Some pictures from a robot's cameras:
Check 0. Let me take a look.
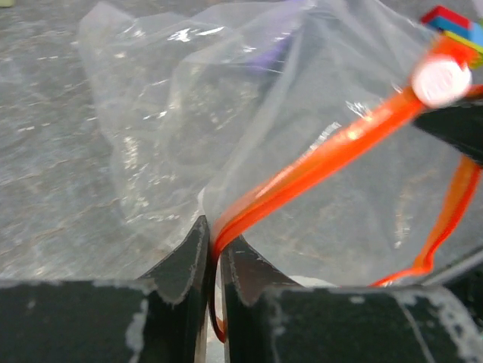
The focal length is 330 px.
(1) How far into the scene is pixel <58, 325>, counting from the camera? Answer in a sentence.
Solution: The camera is 3.0 centimetres from pixel <58, 325>.
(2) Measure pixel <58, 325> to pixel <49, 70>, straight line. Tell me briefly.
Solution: Somewhere around 35.0 centimetres.
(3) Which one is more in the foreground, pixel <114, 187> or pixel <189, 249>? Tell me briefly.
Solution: Closer: pixel <189, 249>
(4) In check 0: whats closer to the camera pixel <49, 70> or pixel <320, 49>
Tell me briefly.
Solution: Should be pixel <49, 70>.
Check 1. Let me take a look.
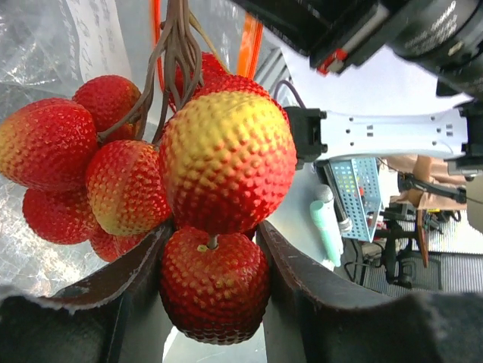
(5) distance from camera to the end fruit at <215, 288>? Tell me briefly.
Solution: Roughly 9.6 centimetres.
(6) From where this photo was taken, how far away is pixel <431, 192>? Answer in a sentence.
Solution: Pixel <431, 192> sits about 125.8 centimetres away.
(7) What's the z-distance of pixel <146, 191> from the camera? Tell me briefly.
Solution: Maybe 13.9 centimetres.
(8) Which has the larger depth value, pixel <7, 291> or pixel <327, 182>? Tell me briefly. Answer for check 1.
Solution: Probably pixel <327, 182>.
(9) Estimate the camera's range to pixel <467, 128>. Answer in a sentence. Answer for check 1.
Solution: It's about 46.4 centimetres away.
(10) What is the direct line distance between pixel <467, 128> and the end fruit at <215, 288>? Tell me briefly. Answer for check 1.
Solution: Close to 49.5 centimetres.
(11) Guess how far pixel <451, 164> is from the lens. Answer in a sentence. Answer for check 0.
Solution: That's 47.8 centimetres.
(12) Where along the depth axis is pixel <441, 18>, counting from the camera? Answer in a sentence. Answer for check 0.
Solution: It's 48.8 centimetres away.
